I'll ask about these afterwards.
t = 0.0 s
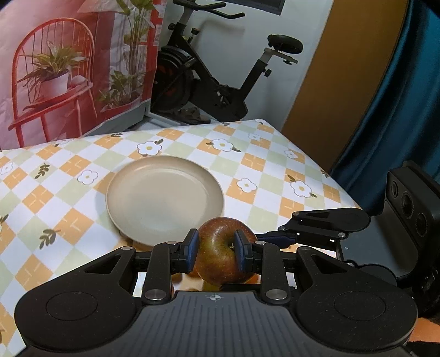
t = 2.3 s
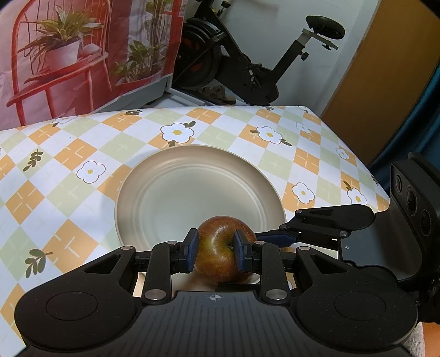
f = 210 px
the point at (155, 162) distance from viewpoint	25 centimeters
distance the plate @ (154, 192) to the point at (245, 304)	21 centimeters
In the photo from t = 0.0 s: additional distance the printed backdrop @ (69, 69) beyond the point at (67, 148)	19 centimeters
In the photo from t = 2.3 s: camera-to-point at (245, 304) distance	5 centimeters
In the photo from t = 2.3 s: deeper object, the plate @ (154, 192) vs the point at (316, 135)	The point at (316, 135)
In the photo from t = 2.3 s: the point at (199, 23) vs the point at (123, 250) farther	The point at (199, 23)
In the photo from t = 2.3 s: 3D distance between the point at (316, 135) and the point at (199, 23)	100 centimeters
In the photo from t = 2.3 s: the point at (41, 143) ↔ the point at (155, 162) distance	23 centimeters
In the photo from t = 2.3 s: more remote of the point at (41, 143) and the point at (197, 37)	The point at (197, 37)
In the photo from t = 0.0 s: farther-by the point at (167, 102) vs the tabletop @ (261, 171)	89 centimeters
